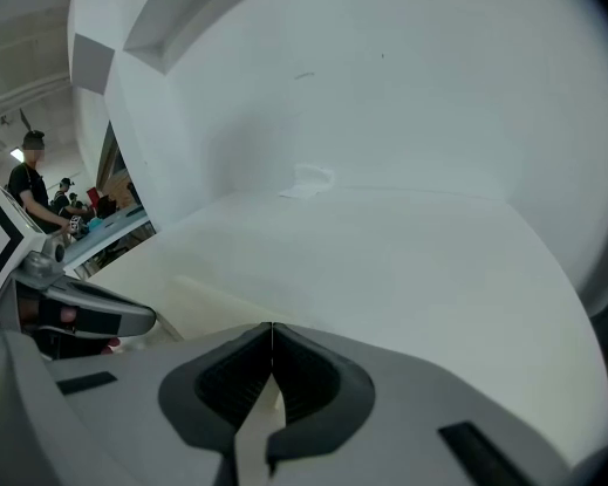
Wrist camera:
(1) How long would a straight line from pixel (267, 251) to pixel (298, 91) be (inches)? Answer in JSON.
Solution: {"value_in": 15.2}
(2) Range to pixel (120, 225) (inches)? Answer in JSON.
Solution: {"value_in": 29.8}
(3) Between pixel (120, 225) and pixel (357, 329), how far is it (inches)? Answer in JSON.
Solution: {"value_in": 53.1}
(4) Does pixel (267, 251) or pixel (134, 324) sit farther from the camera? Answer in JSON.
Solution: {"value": "pixel (267, 251)"}
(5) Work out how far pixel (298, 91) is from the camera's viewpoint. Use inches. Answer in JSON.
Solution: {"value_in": 13.6}
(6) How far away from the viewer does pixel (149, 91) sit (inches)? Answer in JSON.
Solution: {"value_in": 15.6}
